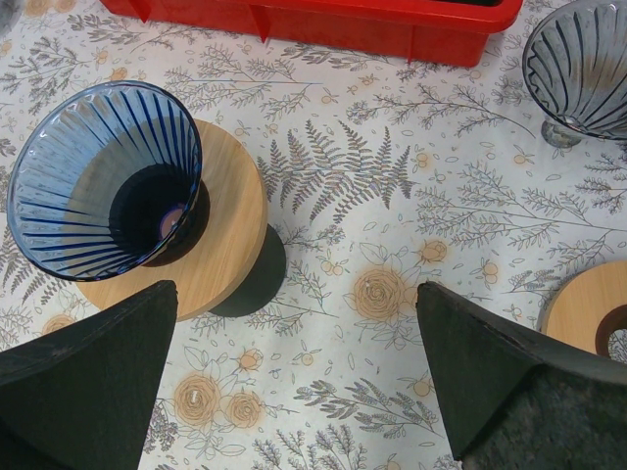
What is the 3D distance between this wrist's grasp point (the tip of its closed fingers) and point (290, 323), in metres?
0.205

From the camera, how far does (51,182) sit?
0.201 metres

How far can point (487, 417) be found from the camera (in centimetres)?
9.5

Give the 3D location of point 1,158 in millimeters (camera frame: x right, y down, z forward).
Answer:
(-340, -84, 445)

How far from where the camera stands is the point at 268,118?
0.405 m

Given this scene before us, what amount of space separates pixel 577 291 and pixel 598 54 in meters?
0.178

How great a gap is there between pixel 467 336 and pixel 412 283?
0.783 ft

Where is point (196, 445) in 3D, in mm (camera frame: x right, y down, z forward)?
(-93, 168, 331)

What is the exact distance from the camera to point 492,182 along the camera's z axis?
35.4cm

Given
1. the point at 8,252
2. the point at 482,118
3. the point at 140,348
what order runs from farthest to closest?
the point at 8,252 > the point at 482,118 > the point at 140,348

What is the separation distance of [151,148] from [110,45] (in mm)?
323

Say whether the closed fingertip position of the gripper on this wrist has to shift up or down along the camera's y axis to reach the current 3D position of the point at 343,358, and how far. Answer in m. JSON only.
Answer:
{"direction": "down", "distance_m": 0.077}

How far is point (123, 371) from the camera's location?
0.340ft

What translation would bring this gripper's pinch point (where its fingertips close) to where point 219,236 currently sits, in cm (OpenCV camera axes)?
(-4.3, -1.9, 7.3)

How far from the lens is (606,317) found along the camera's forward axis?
11.42 inches

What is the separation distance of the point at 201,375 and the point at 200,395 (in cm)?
1.5

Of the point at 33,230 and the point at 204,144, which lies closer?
the point at 33,230

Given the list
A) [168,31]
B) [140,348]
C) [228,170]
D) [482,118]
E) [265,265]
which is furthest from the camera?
[168,31]

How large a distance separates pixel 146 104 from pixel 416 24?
0.230 m

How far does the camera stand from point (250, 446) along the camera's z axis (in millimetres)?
324

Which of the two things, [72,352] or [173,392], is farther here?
[173,392]

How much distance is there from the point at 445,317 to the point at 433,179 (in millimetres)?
258

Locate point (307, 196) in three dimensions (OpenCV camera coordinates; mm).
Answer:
(-6, -34, 376)

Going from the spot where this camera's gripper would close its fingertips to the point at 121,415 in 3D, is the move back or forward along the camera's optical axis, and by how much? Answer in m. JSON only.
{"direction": "back", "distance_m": 0.047}

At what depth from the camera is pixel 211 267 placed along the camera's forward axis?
21.8 centimetres

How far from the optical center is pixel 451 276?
0.338 metres
